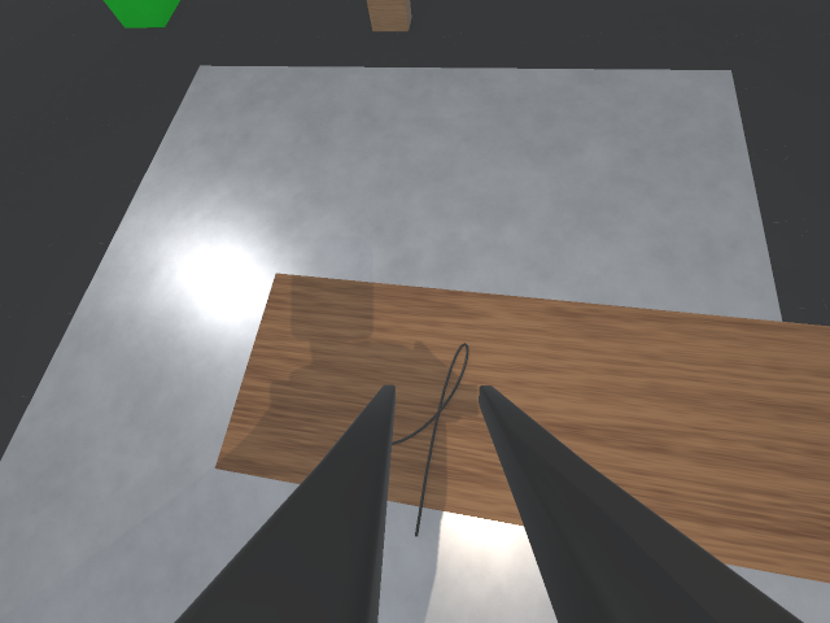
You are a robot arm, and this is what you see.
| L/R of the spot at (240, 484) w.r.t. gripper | left |
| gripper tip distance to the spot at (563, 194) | 45 cm |
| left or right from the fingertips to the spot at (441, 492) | right |
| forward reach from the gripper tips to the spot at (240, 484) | 23 cm |
